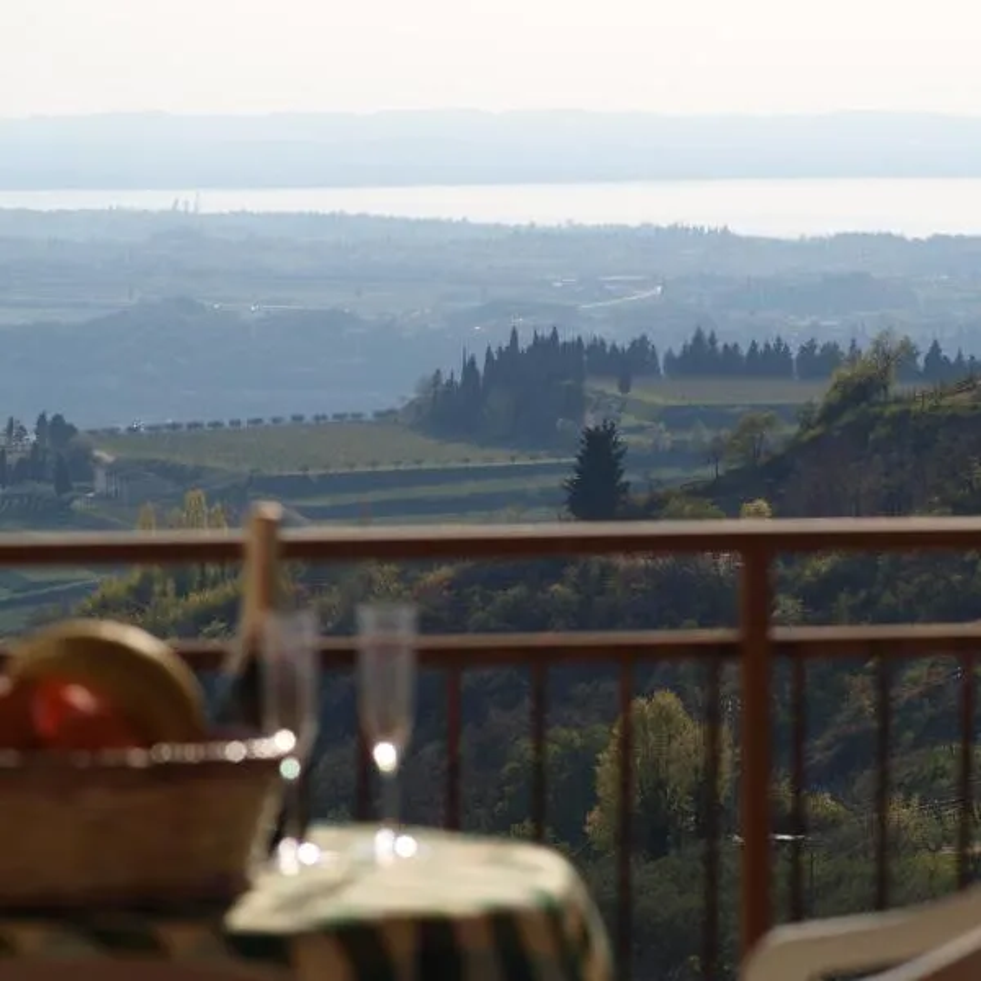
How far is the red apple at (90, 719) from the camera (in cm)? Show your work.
Opposite edges: (32, 727), (139, 737)
True size ≈ 9.8 cm
Apparent size = sqrt((139 - 32)^2 + (737 - 727)^2) = 107 px
Focal length ≈ 7220 px
Distance = focal length * true size / apparent size = 7220 * 9.8 / 107 = 661.3 cm
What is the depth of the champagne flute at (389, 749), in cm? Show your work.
Opposite edges: (386, 604), (389, 861)
True size ≈ 24.2 cm
Apparent size = sqrt((389 - 386)^2 + (861 - 604)^2) = 257 px
Distance = focal length * true size / apparent size = 7220 * 24.2 / 257 = 679.9 cm
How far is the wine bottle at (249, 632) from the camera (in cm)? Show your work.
Opposite edges: (267, 501), (237, 727)
True size ≈ 21.7 cm
Apparent size = sqrt((267 - 237)^2 + (727 - 501)^2) = 228 px
Distance = focal length * true size / apparent size = 7220 * 21.7 / 228 = 687.2 cm
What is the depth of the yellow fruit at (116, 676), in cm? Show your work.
Opposite edges: (0, 686), (200, 688)
True size ≈ 18.3 cm
Apparent size = sqrt((200 - 0)^2 + (688 - 686)^2) = 200 px
Distance = focal length * true size / apparent size = 7220 * 18.3 / 200 = 660.6 cm
